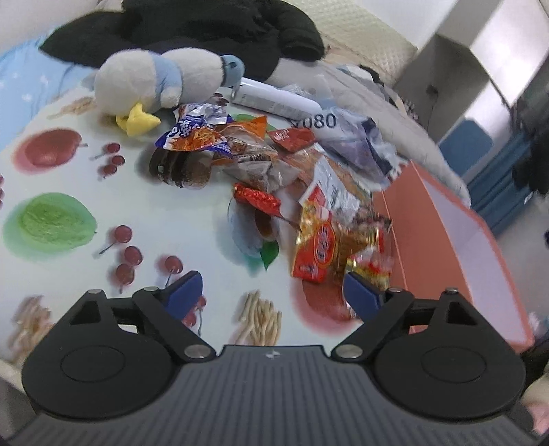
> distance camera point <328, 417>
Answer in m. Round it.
It's roughly 0.04 m from the lens.
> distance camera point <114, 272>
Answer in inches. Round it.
Roughly 8 in from the viewpoint.
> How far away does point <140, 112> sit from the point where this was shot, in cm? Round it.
Close to 28 cm.
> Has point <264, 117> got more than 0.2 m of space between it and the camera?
yes
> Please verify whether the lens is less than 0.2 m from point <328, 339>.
no
